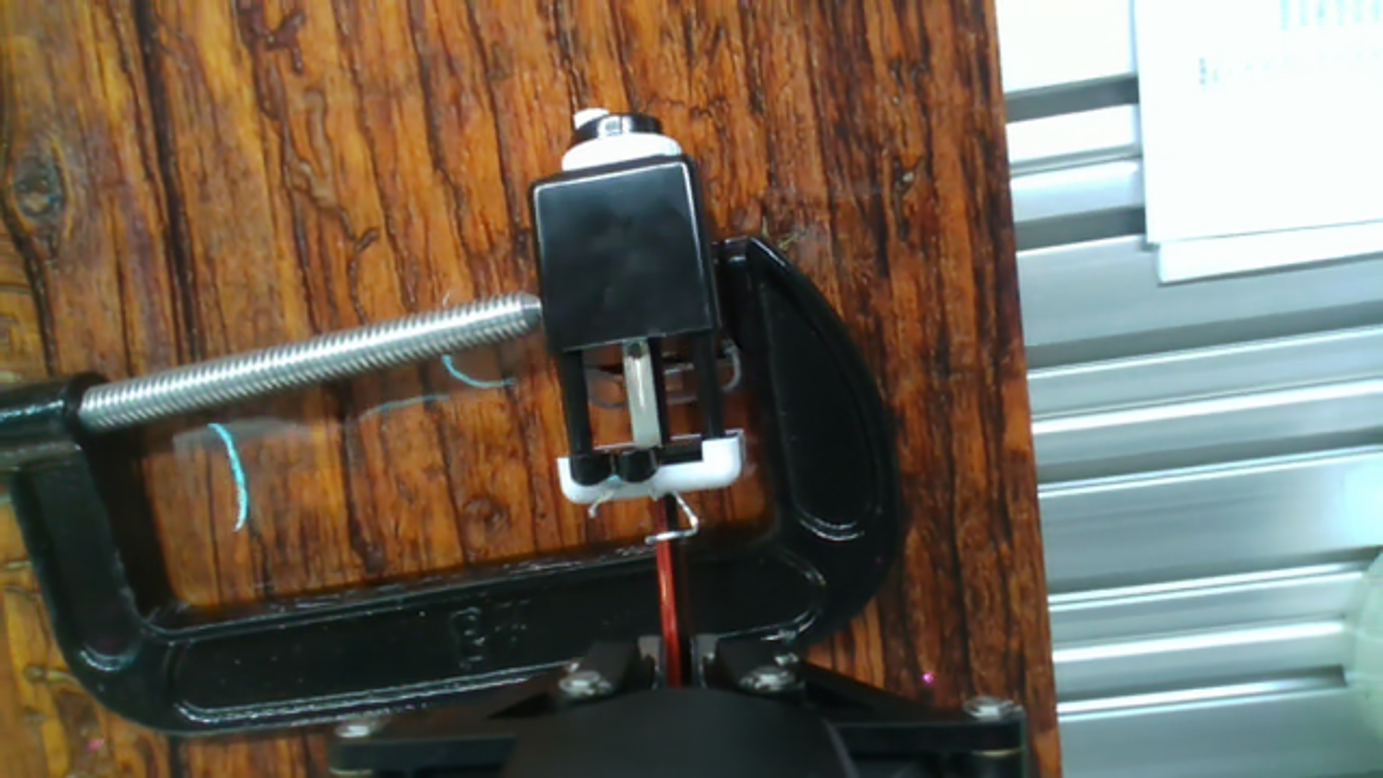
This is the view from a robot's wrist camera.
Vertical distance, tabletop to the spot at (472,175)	0.0cm.
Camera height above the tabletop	32.1cm.
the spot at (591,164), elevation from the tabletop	7.3cm.
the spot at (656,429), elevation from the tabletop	9.0cm.
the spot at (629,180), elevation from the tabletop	8.0cm.
